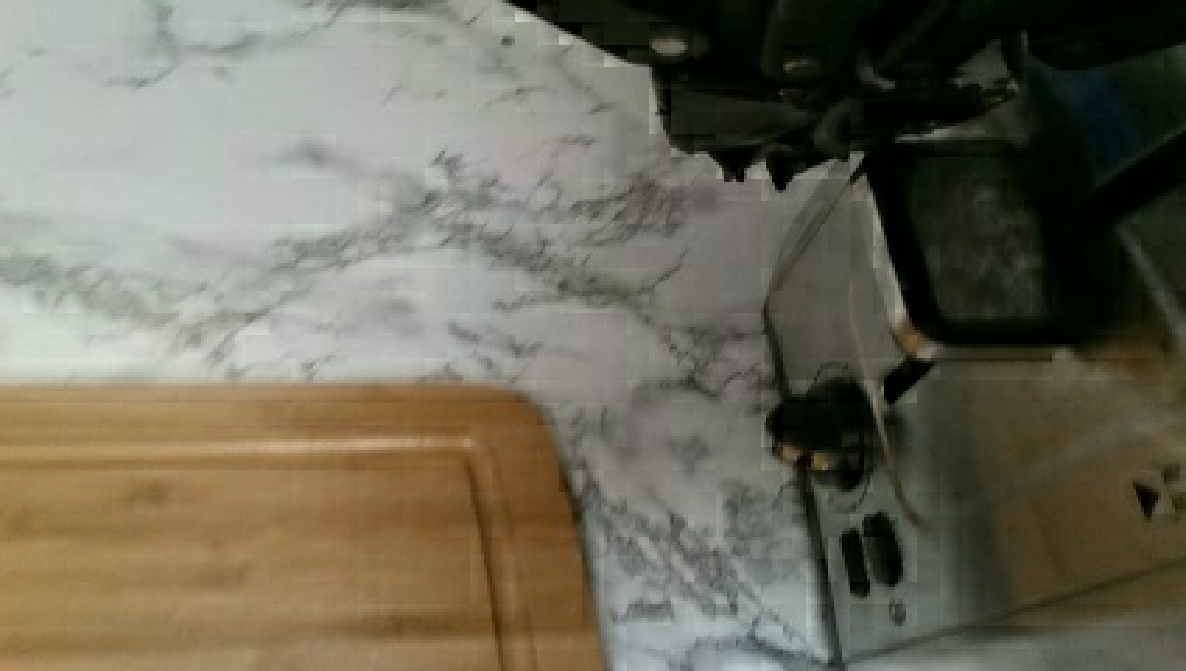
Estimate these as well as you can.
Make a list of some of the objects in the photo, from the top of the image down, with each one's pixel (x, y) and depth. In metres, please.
stainless steel appliance: [977, 334]; 0.135 m
wooden cutting board: [230, 527]; 0.223 m

